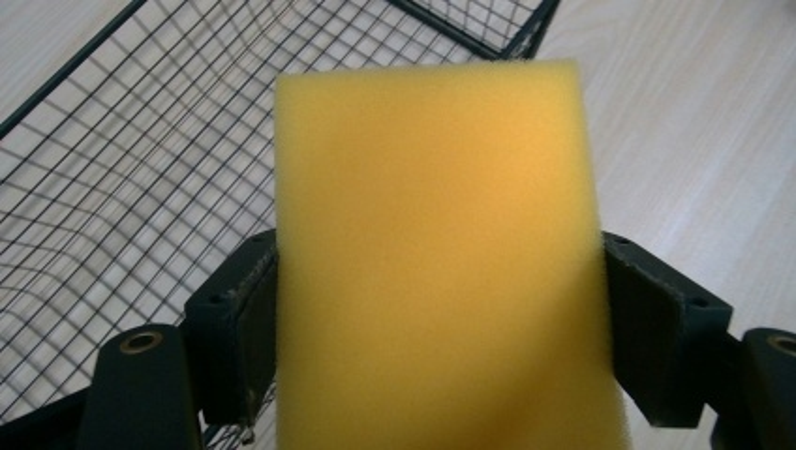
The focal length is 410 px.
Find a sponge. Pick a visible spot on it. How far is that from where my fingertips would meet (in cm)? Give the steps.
Where the fingertips would meet: pixel (432, 252), depth ≈ 11.4 cm
Sponge: pixel (443, 340), depth ≈ 7.7 cm
Ahead = object depth − fingertip depth = 7.7 − 11.4 = -3.7 cm
Right of the fingertips ≈ -0.1 cm
Down from the fingertips ≈ 1.4 cm
Distance = √(ahead² + right² + down²) = √((-3.7)² + (-0.1)² + 1.4²) = 4.0 cm
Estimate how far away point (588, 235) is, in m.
0.082
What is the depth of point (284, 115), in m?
0.085
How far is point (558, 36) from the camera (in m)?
0.250
